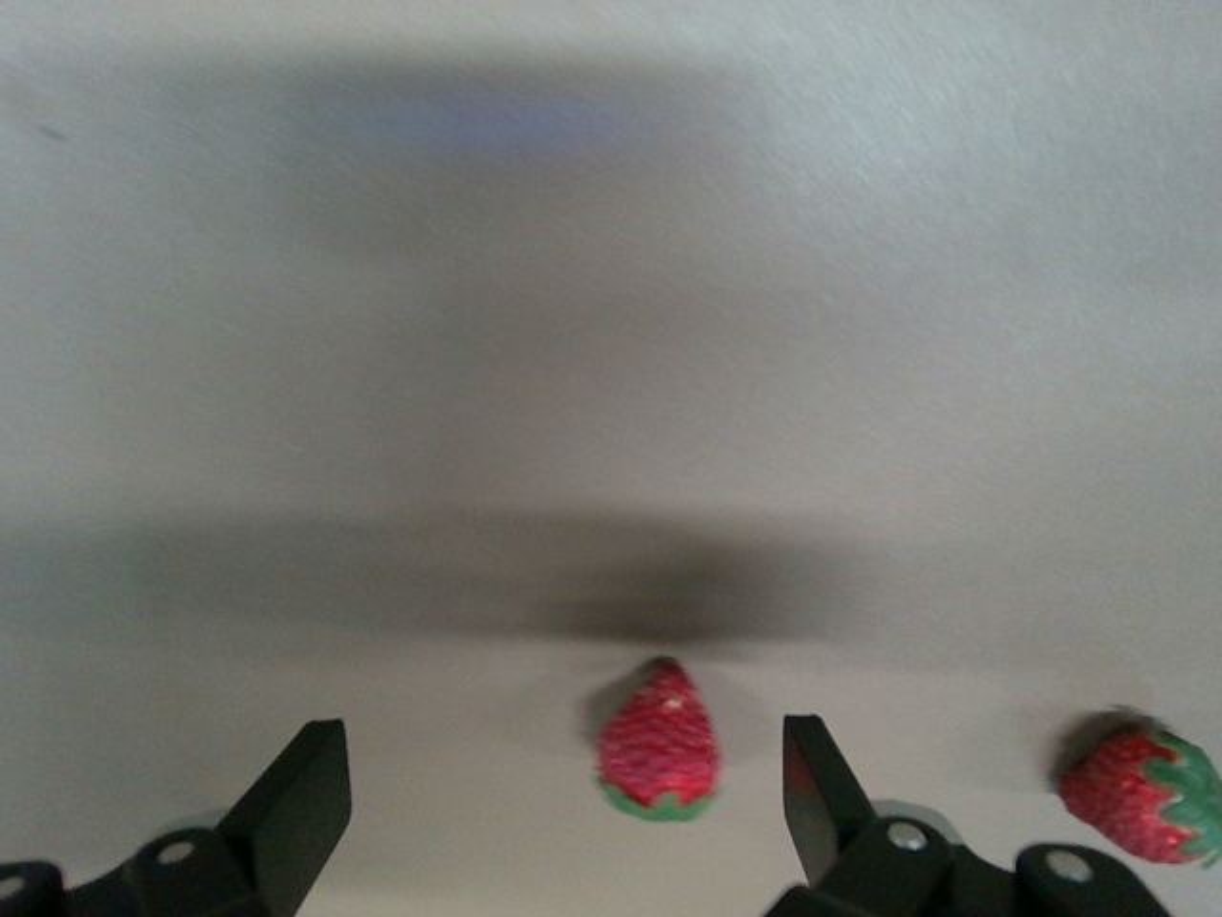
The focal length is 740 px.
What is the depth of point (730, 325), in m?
0.16
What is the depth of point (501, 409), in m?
0.17
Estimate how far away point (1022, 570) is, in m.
0.18
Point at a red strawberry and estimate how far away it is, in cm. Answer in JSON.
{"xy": [659, 759], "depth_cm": 18.2}
